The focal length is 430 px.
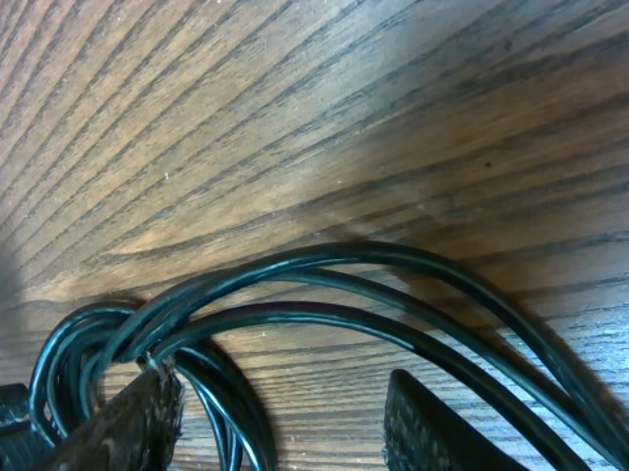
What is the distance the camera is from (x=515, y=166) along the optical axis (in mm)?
86

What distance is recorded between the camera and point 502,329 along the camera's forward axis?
0.099m

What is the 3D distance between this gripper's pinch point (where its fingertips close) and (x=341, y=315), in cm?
2.6

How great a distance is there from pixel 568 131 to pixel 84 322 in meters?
0.167

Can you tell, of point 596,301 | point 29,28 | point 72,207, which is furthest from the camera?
point 72,207

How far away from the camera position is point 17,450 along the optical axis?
16.5 centimetres

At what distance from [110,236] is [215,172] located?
2.19 inches

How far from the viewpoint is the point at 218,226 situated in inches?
4.84

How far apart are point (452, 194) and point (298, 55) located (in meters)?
0.046

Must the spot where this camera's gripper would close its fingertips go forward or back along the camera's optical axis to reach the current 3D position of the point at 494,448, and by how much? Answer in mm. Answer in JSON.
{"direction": "back", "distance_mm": 31}

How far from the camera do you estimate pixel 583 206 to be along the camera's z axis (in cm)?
8.4

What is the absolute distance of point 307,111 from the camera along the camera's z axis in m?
0.099

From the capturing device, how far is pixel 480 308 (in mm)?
99

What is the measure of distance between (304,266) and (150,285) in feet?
0.212

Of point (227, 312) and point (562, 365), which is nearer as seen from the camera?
point (562, 365)

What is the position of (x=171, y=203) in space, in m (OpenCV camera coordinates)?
(-0.044, -0.010, 0.127)

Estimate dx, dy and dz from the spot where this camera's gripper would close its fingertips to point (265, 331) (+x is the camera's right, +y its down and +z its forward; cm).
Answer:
(-0.9, -0.5, 3.6)

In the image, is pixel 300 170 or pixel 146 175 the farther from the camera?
pixel 146 175

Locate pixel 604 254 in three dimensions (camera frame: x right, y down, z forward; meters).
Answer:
(0.056, 0.004, 0.085)

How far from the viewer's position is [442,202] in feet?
0.309

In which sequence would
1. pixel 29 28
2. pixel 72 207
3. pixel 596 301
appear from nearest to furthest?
pixel 596 301
pixel 29 28
pixel 72 207

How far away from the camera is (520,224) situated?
0.293ft

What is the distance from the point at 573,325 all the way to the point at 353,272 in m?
0.049

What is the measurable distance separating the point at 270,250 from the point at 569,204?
71 mm

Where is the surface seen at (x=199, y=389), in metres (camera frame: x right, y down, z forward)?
(-0.039, 0.052, 0.141)

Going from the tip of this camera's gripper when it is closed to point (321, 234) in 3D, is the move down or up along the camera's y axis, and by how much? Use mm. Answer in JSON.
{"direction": "up", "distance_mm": 35}

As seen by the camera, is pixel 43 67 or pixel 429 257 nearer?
pixel 429 257
